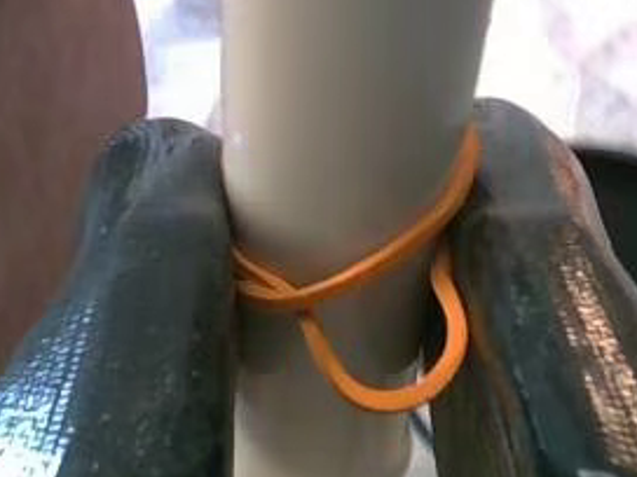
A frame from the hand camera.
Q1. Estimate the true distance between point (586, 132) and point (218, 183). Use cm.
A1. about 128.7 centimeters

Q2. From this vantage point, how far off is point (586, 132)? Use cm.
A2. about 130.6 centimeters

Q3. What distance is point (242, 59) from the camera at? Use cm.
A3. about 7.1 centimeters

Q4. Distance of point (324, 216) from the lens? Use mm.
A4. about 74 millimeters

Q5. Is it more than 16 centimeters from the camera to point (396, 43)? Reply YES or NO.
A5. NO

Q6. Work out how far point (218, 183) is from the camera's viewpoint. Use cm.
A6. about 8.2 centimeters

